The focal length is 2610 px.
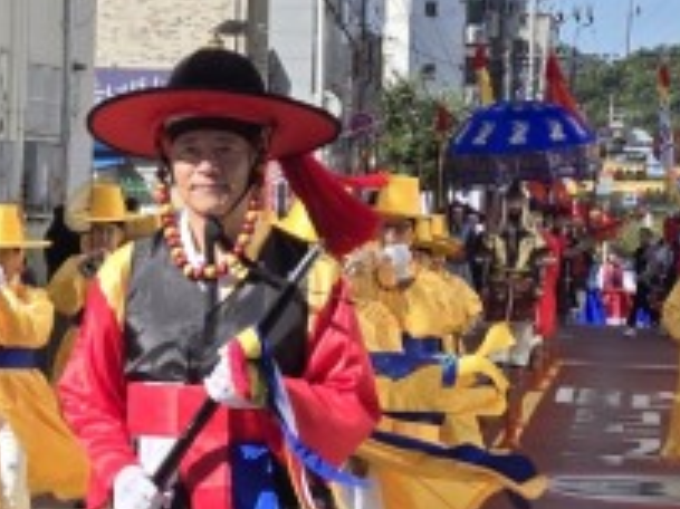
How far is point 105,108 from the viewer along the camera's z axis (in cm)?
594

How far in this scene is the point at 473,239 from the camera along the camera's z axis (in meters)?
36.3

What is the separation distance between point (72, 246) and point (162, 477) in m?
15.5

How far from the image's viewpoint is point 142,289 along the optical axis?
580 centimetres

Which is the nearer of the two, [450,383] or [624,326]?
[450,383]

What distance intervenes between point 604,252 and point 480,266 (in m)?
24.2

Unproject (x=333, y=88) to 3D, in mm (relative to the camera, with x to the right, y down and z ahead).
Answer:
(-174, -4413, 69945)

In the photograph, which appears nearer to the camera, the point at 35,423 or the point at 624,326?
the point at 35,423

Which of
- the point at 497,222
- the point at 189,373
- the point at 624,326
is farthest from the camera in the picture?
the point at 624,326

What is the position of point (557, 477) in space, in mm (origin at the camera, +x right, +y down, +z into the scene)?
(1664, 1702, 19872)

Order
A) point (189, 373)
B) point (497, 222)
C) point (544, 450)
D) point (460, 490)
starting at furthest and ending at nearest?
point (497, 222)
point (544, 450)
point (460, 490)
point (189, 373)

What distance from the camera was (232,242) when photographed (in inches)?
228

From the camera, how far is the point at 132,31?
57662 mm

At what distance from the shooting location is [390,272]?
1566 cm

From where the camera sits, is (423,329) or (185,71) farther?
(423,329)

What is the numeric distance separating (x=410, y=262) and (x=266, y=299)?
1047cm

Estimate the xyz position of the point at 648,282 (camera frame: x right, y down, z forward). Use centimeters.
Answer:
(574, 53, 4851)

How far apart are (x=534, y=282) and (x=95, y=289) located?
1037 inches

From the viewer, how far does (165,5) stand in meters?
57.8

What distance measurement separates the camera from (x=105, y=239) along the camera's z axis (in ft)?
48.4

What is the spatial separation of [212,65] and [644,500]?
12.9m

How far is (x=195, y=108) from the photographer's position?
5735mm

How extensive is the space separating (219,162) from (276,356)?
1.51 feet
